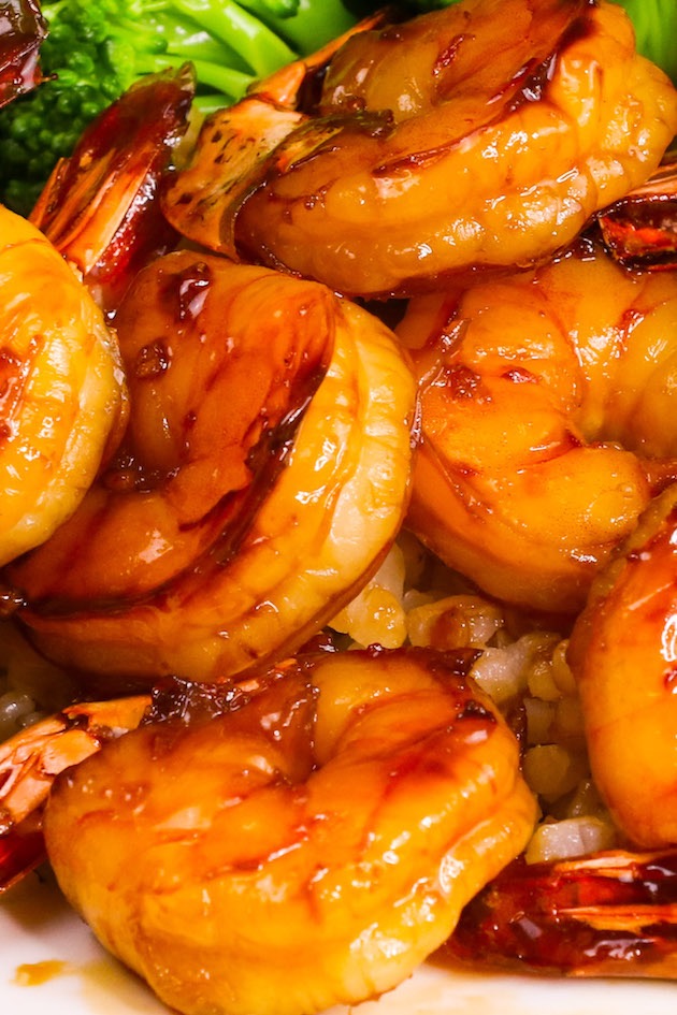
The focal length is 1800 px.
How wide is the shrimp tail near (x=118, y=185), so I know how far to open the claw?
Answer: It measures about 15 mm.
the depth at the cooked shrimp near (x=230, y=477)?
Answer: 163 mm from the camera.
